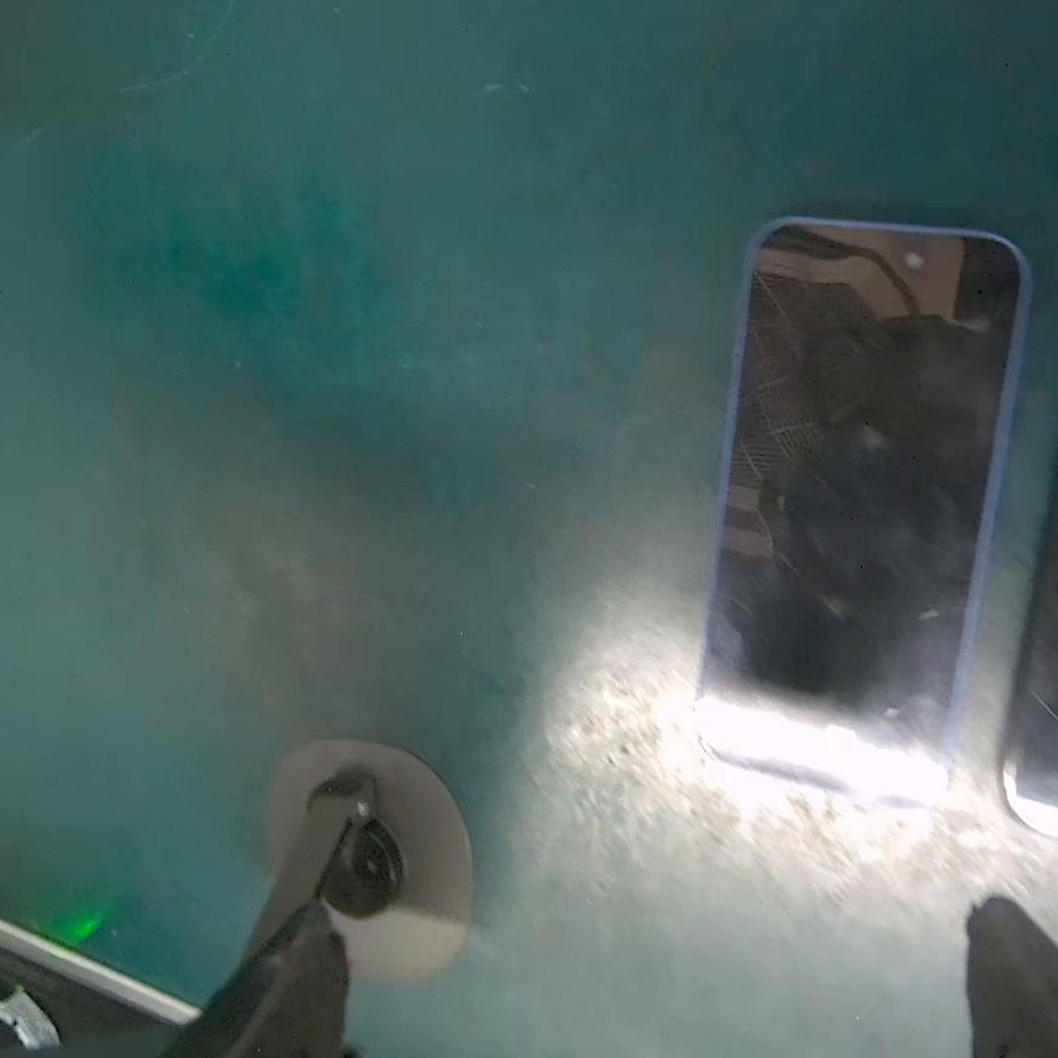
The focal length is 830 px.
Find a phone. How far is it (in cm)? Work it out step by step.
Location: (879, 333)
Endpoints: (826, 787), (893, 225)
Span in pixels = sqrt((893 - 826)^2 + (787 - 225)^2) = 566 px
Physical span: about 14.8 cm
Distance from the camera = focal length * physical span / span in pixels = 830 * 14.8 / 566 = 21.7 cm
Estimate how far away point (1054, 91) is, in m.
0.208
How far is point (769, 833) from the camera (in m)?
0.249
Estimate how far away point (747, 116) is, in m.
0.229
